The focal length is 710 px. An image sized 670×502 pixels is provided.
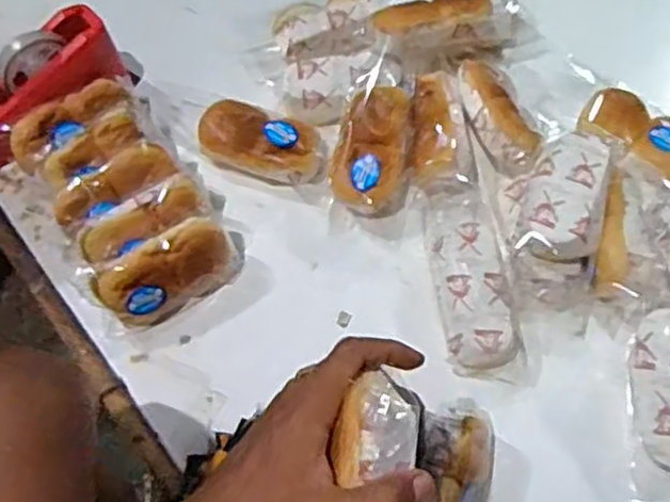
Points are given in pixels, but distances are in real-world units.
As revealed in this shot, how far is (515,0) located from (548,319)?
434 mm

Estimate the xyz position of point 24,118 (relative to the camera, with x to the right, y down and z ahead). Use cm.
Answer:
(-33.3, -14.1, 76.4)

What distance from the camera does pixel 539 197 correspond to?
0.69 meters

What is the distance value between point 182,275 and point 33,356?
0.22 m

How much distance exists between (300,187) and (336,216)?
0.06 metres

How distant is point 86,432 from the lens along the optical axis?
19.27 inches

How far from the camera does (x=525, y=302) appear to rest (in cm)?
73.0

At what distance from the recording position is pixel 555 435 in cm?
66.8

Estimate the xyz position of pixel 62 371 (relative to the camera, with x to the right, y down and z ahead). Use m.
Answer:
(-0.186, 0.082, 0.490)

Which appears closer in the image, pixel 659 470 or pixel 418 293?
pixel 659 470

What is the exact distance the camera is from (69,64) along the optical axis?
777 millimetres

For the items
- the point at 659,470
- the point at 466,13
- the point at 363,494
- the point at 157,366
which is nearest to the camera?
the point at 363,494

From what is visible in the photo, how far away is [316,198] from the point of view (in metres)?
0.78

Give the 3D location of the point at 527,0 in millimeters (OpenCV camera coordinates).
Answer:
(245, -319, 904)

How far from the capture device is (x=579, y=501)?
2.087ft

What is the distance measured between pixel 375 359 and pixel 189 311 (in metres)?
0.37

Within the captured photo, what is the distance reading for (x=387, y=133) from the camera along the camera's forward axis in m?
0.76

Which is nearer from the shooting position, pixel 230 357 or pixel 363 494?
pixel 363 494

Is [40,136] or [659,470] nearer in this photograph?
[659,470]

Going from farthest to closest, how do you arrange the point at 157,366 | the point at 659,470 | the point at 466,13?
the point at 466,13, the point at 157,366, the point at 659,470

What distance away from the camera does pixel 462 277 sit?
2.291 feet

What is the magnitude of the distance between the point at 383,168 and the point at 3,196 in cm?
41.7

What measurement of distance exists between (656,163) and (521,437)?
34.0 cm
